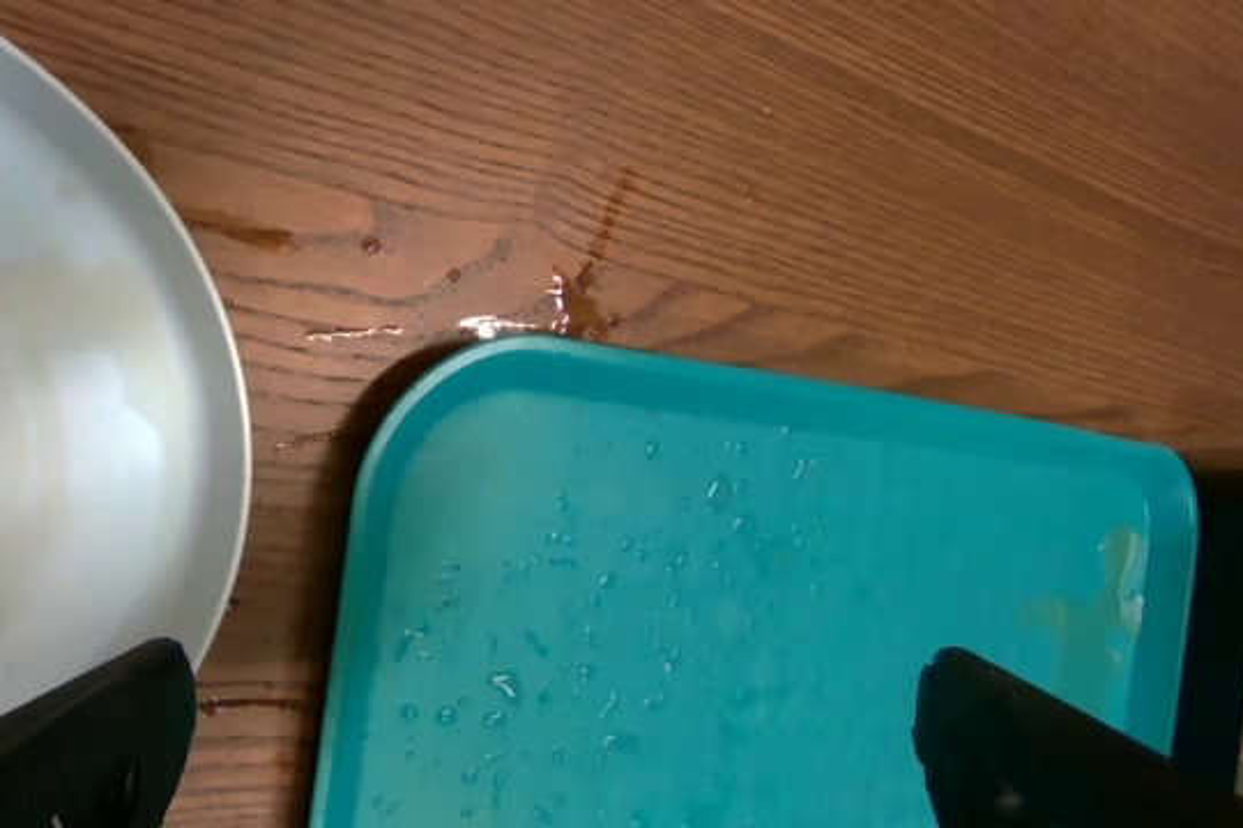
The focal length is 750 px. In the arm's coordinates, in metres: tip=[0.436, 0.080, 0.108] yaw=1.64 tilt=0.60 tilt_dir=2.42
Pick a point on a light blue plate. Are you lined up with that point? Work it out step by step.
Light blue plate: at (677, 548)
Where the gripper would land, going straight down: (367, 526)
Error right in the picture ~ 0.103 m
Error up in the picture ~ -0.016 m
Picture right, in the arm's axes = (cos(yaw), sin(yaw)) = (cos(1.64), sin(1.64)) = (-0.069, 0.998)
Picture up, in the arm's axes = (-sin(yaw), cos(yaw)) = (-0.998, -0.069)
Move = error right * picture right + error up * picture up = 0.103 * (-0.069, 0.998) + (-0.016) * (-0.998, -0.069) = (0.009, 0.104) m
New position = tip + move = (0.436, 0.080) + (0.009, 0.104) = (0.445, 0.184) m
Length of the move = sqrt(0.009**2 + 0.104**2) = 0.104 m
Lined up (within 0.02 m)? 0.104 >= 0.02, so no
